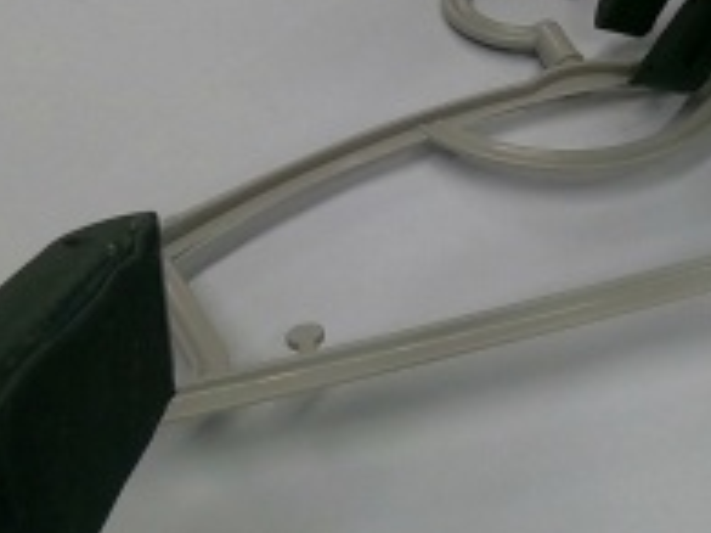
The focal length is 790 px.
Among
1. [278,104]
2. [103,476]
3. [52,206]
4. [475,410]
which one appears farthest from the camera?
[278,104]

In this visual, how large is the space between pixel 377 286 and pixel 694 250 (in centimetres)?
10.0

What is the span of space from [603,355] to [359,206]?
90mm

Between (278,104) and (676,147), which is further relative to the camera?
(278,104)

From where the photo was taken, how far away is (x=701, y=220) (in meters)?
0.247

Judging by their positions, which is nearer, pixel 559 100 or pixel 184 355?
pixel 184 355

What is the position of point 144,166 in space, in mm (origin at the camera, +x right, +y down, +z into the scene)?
(-72, -35, 273)

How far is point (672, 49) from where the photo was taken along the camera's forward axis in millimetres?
252

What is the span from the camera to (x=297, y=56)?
303 millimetres

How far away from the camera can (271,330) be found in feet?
0.764

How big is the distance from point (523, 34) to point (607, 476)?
16.9 cm

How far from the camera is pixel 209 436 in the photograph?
0.215 metres

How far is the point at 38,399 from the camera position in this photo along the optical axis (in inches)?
2.75

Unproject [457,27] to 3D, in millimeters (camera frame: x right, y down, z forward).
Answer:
(40, -94, 304)

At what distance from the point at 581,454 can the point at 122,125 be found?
0.190 m

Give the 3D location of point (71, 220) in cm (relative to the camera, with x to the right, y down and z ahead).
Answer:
(-9.1, -1.5, 26.1)

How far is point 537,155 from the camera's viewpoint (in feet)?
0.843

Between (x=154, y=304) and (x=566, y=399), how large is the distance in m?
0.150

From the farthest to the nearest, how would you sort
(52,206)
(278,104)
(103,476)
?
(278,104) → (52,206) → (103,476)

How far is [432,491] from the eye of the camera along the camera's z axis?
0.668 ft

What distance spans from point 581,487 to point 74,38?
25.0 cm

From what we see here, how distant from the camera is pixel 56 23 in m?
0.321

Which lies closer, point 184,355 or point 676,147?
point 184,355
